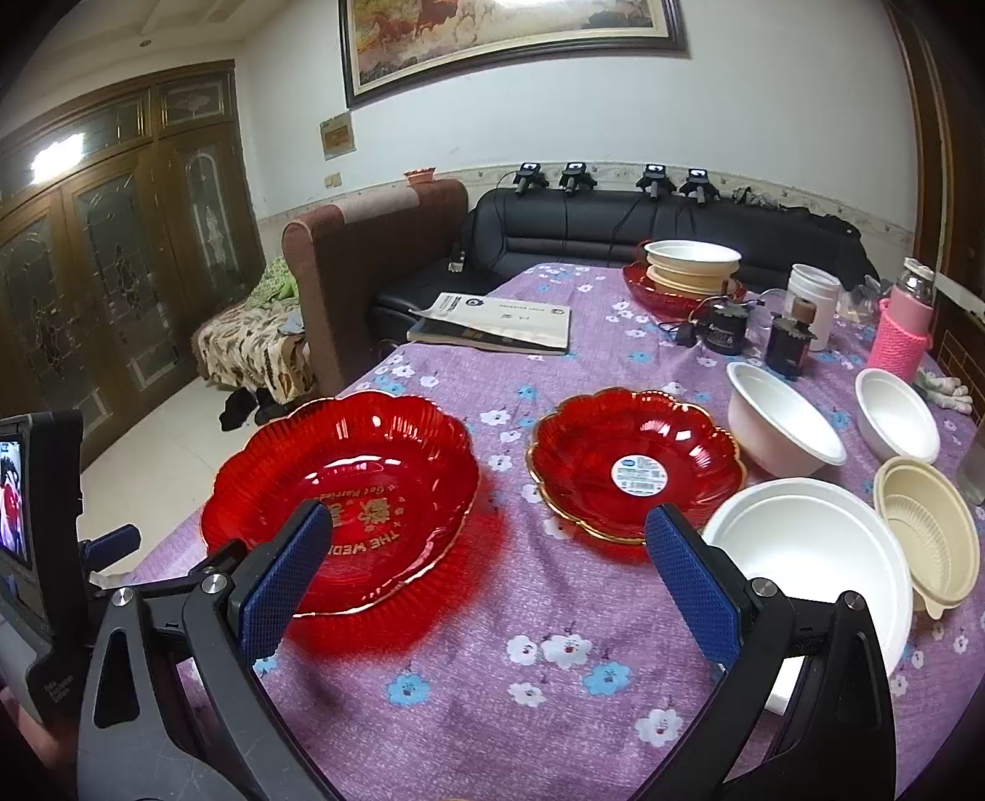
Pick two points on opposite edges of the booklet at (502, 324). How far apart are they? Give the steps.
Actual size ≈ 19.4 cm
Edges: (420, 315), (568, 332)
Size in the image = √((568 − 420)² + (332 − 315)²) = 149 px
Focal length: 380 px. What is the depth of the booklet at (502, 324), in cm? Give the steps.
Depth = focal length × actual size / size in the image = 380 × 19.4 / 149 = 49.5 cm
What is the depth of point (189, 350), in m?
2.34
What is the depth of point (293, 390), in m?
1.57
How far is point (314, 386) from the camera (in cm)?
153.5
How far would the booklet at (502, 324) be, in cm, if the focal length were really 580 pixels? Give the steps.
Depth = focal length × actual size / size in the image = 580 × 19.4 / 149 = 75.5 cm
